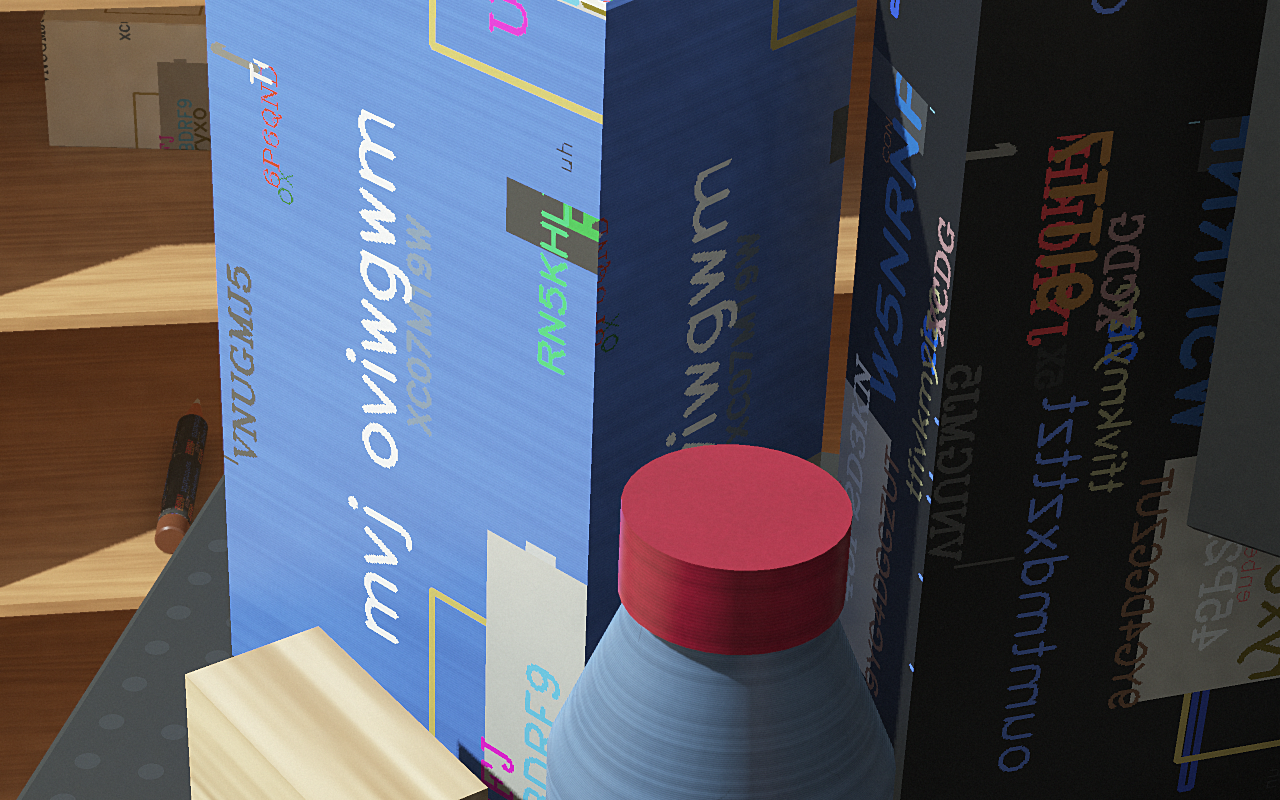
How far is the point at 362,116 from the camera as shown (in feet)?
1.609

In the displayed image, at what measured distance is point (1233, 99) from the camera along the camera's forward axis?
18.22 inches

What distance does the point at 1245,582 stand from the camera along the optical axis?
0.515 meters

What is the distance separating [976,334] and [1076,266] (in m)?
0.019

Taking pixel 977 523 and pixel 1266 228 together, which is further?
pixel 977 523

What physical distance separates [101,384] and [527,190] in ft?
4.328

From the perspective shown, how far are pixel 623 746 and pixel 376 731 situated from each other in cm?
11.3

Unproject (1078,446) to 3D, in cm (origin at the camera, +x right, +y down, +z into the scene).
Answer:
(7.1, 0.8, 48.8)

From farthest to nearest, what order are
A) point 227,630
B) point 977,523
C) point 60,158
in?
point 60,158
point 227,630
point 977,523

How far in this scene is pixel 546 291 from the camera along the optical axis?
0.474m

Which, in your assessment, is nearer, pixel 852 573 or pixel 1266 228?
pixel 1266 228

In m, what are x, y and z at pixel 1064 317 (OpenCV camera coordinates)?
(0.067, -0.013, 0.474)

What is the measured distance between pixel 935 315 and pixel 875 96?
1.53 inches

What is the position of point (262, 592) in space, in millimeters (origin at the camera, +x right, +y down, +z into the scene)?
(-71, 36, 563)

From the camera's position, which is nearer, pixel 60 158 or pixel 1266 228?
pixel 1266 228

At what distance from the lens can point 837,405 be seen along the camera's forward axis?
69.42 inches

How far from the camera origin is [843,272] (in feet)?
5.072

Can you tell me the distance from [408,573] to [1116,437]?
127 mm

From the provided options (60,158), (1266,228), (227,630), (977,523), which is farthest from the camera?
(60,158)

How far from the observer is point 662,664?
15.25 inches

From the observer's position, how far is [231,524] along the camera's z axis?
56.2cm

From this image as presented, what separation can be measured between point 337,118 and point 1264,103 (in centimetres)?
15.2

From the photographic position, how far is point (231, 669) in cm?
51.0
